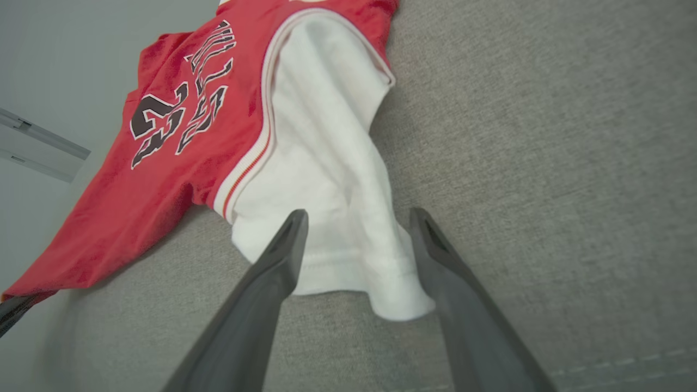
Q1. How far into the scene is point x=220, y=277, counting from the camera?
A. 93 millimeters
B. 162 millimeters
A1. B. 162 millimeters

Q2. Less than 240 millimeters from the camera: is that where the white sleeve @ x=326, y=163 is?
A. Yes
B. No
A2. A. Yes

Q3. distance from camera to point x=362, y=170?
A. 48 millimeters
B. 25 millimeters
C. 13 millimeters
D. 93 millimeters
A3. D. 93 millimeters

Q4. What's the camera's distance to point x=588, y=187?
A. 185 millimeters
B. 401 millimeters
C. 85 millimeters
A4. C. 85 millimeters

